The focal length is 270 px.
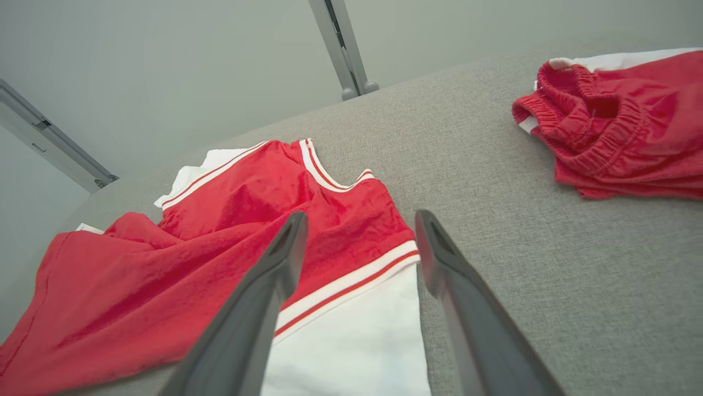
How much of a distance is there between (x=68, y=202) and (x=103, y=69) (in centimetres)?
44.6

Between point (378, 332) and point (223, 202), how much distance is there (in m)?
0.189

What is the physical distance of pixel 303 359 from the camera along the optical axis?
0.167 metres

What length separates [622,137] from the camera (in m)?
0.164

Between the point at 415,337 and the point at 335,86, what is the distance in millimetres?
748

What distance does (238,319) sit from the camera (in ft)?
0.212

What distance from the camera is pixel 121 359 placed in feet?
0.714

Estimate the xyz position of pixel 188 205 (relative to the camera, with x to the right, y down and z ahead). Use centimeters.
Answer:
(-18.4, 1.0, 30.5)

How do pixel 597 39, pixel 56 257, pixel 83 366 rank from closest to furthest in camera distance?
pixel 83 366
pixel 56 257
pixel 597 39

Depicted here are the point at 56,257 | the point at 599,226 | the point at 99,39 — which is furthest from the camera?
the point at 99,39

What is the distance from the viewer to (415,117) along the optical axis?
0.324 metres

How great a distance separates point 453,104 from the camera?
319 millimetres

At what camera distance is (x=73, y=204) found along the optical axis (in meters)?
0.849

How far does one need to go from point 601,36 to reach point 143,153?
1252 mm

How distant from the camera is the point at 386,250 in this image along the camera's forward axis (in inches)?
7.85

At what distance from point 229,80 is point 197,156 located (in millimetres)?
407

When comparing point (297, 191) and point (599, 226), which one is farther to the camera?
point (297, 191)

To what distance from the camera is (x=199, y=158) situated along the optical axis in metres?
0.466

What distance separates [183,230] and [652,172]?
0.390 meters

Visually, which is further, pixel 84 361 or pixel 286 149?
pixel 286 149

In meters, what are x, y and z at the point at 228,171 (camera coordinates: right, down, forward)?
(-0.148, -0.031, 0.327)

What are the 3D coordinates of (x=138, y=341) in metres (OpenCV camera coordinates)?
(-0.183, 0.125, 0.225)

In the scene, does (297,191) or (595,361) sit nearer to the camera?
(595,361)
